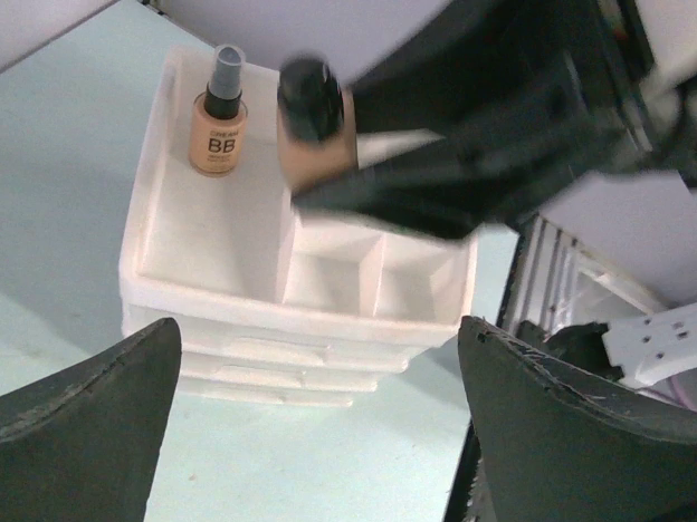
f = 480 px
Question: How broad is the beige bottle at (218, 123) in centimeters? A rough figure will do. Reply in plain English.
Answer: Edge to edge, the beige bottle at (218, 123) spans 3 centimetres.

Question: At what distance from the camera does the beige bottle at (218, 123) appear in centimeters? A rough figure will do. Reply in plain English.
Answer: Measured from the camera, the beige bottle at (218, 123) is 32 centimetres away.

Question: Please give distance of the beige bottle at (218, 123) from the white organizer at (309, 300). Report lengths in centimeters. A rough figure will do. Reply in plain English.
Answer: Taking depth into account, the beige bottle at (218, 123) and the white organizer at (309, 300) are 13 centimetres apart.

